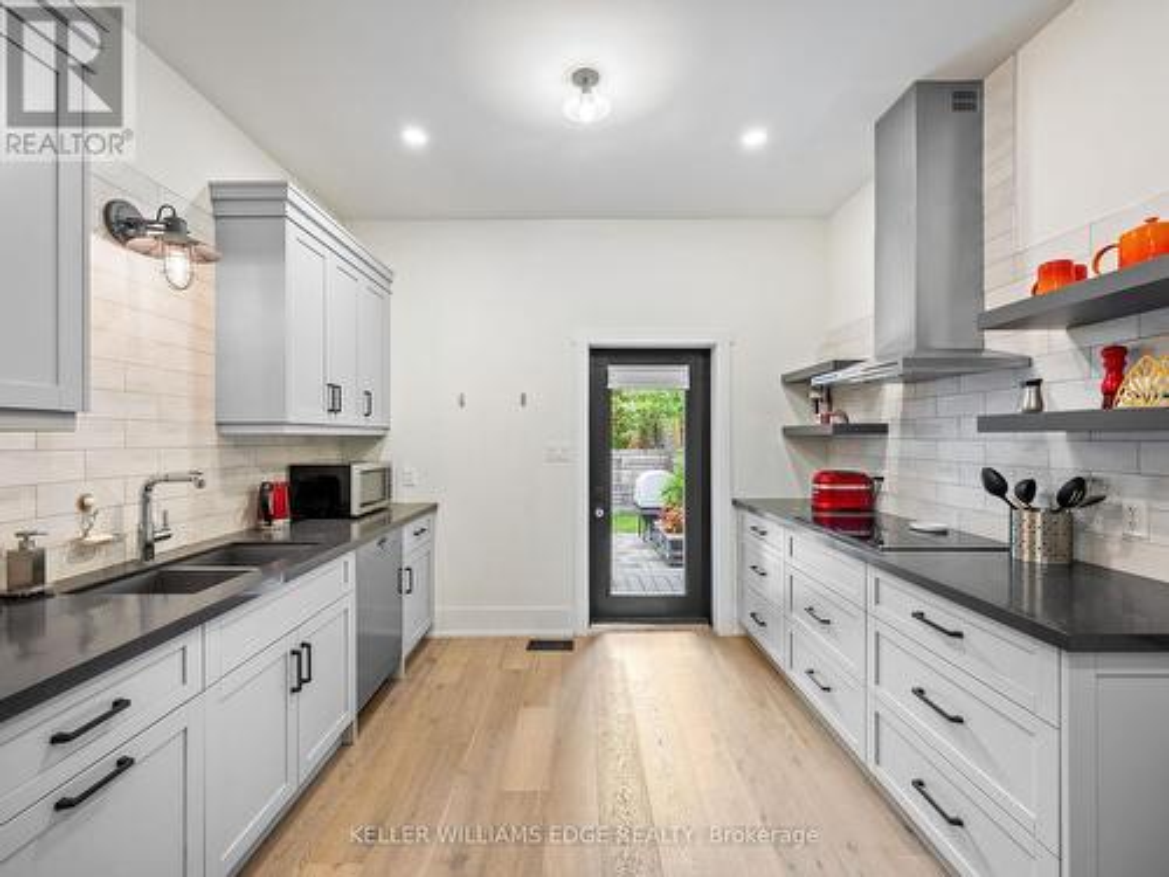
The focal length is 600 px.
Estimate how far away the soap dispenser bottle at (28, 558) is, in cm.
168.0
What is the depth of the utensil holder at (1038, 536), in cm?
201.2
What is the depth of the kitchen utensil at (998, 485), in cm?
222.9
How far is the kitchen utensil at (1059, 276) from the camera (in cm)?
186.9
